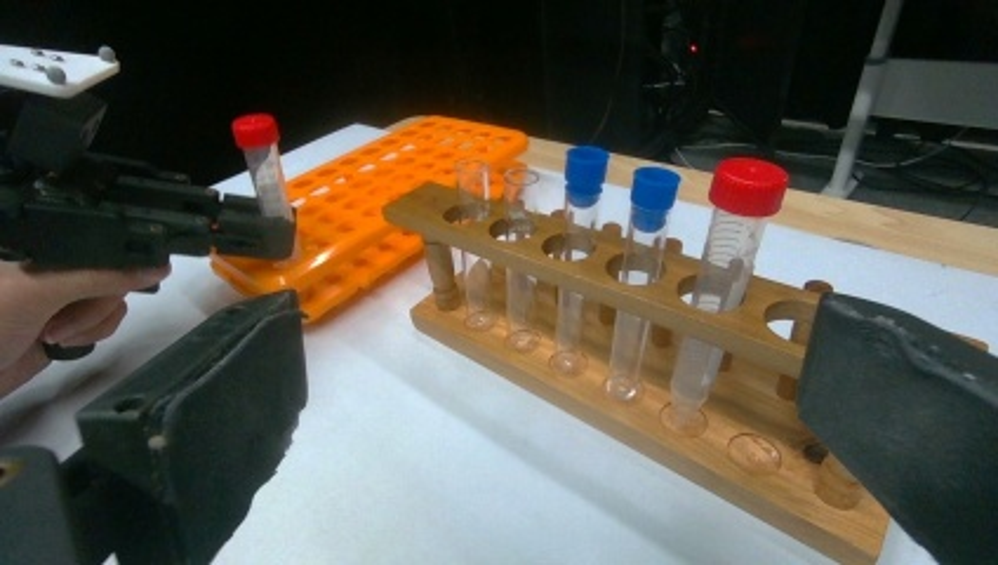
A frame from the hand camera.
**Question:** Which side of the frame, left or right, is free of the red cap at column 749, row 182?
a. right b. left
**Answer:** b

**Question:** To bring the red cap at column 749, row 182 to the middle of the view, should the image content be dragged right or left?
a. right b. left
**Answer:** b

